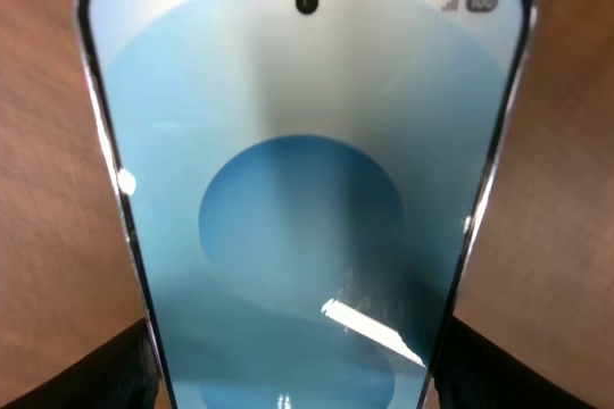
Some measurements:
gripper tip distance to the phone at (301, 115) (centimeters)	5.9
